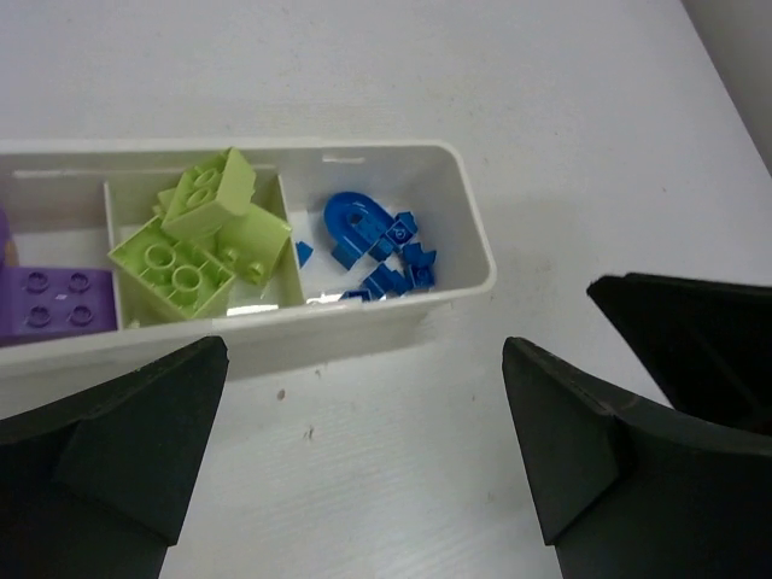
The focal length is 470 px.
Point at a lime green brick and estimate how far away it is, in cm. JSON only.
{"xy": [177, 278], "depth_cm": 22.0}
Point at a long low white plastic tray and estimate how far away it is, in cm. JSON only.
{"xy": [74, 196], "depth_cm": 23.1}
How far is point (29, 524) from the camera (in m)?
0.068
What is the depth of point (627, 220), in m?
0.414
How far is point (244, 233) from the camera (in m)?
0.239
